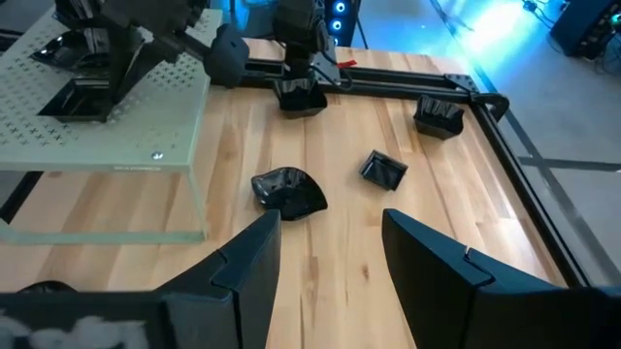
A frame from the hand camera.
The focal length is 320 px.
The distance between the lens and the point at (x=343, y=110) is sixty centimetres.
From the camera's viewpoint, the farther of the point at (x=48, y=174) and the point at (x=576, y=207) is the point at (x=576, y=207).
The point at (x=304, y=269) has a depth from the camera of thirty-nine centimetres.
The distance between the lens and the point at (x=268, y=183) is forty-four centimetres.
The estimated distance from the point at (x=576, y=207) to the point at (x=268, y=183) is one hundred ninety-three centimetres.
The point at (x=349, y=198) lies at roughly forty-seven centimetres from the camera.
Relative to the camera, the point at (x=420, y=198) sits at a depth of forty-nine centimetres.
